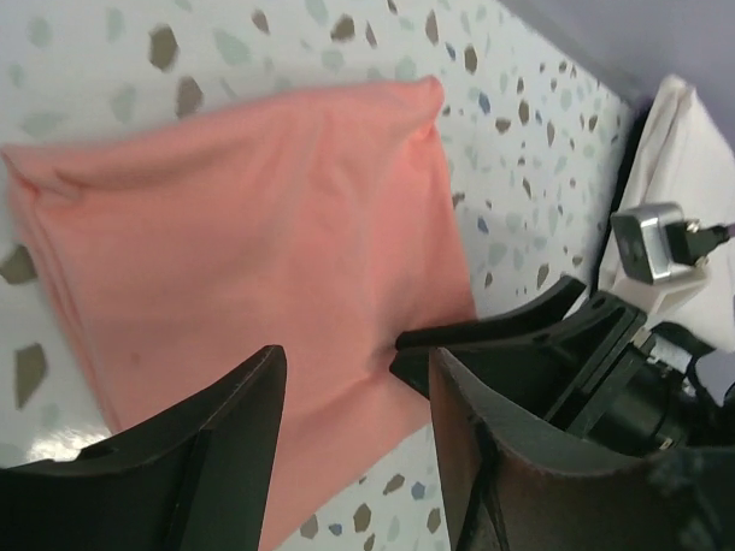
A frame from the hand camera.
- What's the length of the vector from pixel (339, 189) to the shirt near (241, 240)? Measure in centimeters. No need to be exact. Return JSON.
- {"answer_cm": 6}
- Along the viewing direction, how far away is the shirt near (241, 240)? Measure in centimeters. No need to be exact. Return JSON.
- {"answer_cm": 22}
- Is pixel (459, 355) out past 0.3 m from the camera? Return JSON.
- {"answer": false}
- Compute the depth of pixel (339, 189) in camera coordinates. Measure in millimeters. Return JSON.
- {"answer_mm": 256}
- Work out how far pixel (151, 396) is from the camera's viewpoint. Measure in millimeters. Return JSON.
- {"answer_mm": 211}
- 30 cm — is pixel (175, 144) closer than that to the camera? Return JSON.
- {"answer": true}
